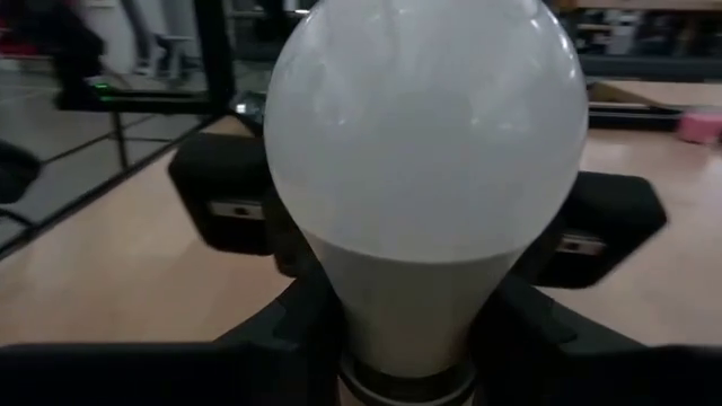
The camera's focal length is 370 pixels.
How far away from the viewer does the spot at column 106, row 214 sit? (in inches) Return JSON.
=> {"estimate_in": 11.9}
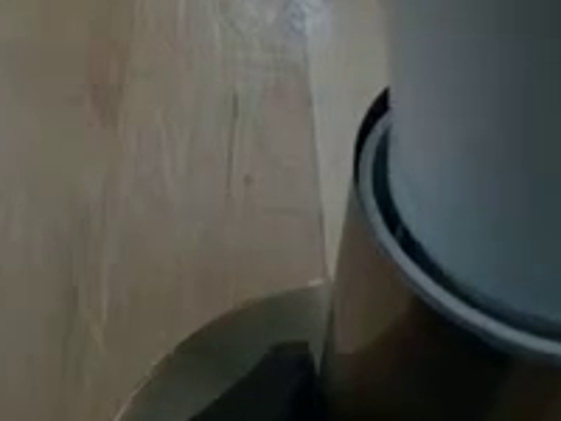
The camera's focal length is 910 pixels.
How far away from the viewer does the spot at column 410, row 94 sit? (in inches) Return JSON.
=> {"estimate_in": 2.5}
